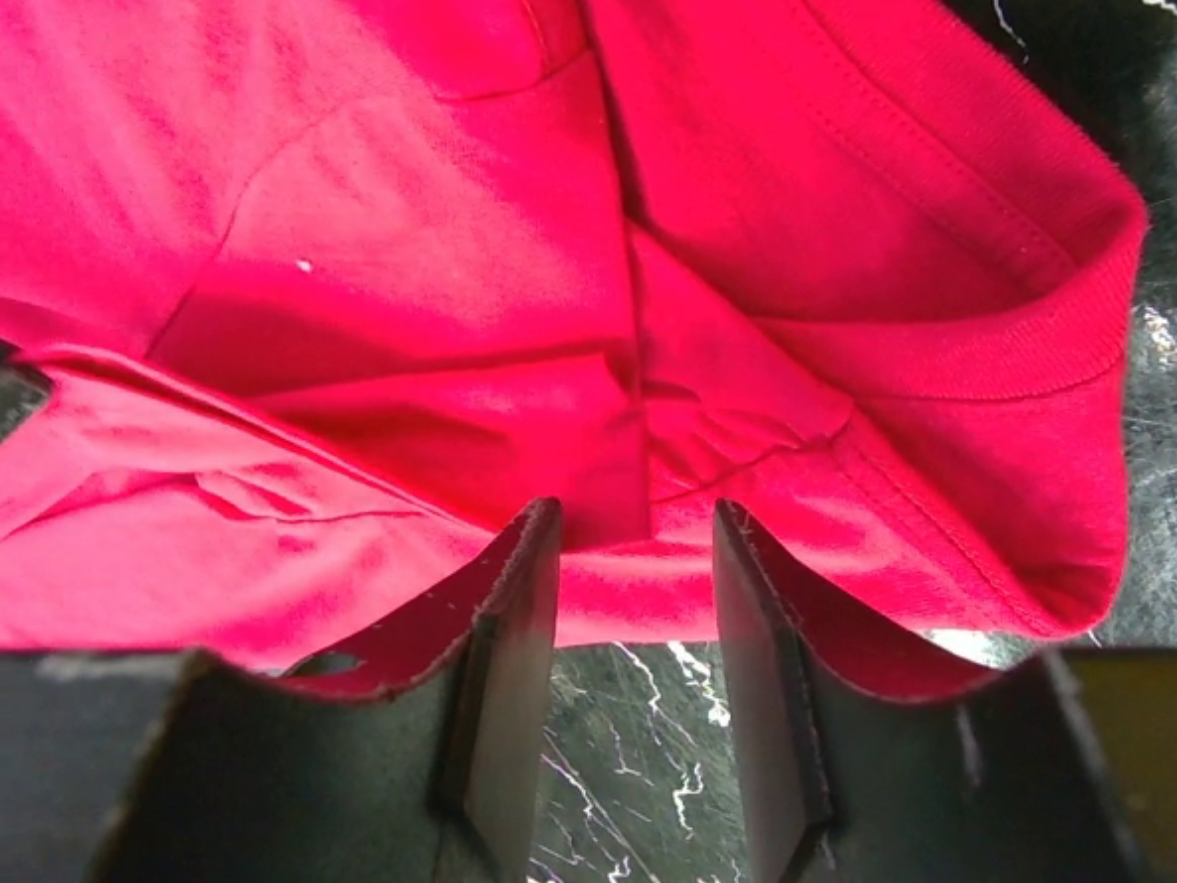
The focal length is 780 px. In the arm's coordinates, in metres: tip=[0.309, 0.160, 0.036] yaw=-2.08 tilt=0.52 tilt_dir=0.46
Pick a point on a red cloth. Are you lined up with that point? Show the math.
Red cloth: at (407, 235)
Spot straight below the gripper: (665, 474)
Gap right in the image ≈ -0.053 m
Gap up in the image ≈ 0.046 m
Image right, in the arm's axes = (cos(yaw), sin(yaw)) = (cos(-2.08), sin(-2.08)) = (-0.487, -0.873)
Image up, in the arm's axes = (-sin(yaw), cos(yaw)) = (0.873, -0.487)
Move = gap right × image right + gap up × image up = -0.053 × (-0.487, -0.873) + 0.046 × (0.873, -0.487) = (0.066, 0.024) m
Goal = tip + move = (0.309, 0.160) + (0.066, 0.024) = (0.375, 0.184) m
Distance to move = √(0.066² + 0.024²) = 0.070 m
Lined up (within 0.02 m)? 0.070 ≥ 0.02, so no
